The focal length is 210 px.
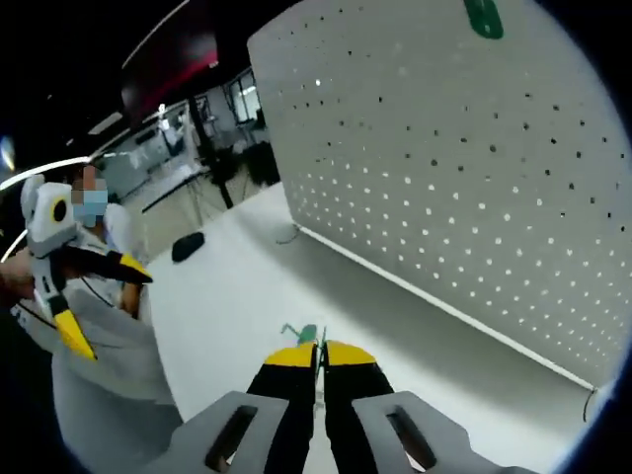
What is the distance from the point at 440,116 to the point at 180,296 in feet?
1.522

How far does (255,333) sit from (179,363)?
0.139 meters

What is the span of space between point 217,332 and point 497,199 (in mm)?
367

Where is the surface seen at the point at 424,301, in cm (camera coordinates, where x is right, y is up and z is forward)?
(14.0, -7.7, 25.0)

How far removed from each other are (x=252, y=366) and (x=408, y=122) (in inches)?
12.31

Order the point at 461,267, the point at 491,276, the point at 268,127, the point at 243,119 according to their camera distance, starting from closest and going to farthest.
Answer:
the point at 491,276
the point at 461,267
the point at 268,127
the point at 243,119

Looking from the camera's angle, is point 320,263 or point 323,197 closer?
point 323,197

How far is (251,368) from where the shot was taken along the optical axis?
0.217m

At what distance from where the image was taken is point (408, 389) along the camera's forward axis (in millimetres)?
170

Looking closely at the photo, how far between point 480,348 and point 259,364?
0.276 m

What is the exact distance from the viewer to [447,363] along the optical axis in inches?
7.02

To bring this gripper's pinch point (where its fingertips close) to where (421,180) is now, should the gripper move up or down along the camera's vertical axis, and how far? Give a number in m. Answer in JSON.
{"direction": "up", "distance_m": 0.116}

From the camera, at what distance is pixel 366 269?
313 millimetres

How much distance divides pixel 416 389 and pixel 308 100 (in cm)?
35.3

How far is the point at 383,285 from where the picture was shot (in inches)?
11.20

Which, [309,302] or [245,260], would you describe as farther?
[245,260]

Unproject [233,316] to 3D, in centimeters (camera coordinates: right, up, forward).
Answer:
(-13.0, -10.8, 28.4)

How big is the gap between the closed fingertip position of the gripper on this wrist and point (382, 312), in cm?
14.7

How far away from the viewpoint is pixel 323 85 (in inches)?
7.11

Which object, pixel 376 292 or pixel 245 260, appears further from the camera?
pixel 245 260

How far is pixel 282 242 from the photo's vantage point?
0.396 metres

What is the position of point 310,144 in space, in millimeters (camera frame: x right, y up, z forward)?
(-12, 134, 258)

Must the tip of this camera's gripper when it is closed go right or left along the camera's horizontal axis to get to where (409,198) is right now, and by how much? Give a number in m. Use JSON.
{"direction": "right", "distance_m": 0.080}

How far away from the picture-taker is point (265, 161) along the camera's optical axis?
2.376 meters

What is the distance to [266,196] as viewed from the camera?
577 mm

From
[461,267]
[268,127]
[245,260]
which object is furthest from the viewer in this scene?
[245,260]

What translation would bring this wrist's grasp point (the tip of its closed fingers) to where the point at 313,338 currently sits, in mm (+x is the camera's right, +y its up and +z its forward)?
(-19, -56, 104)
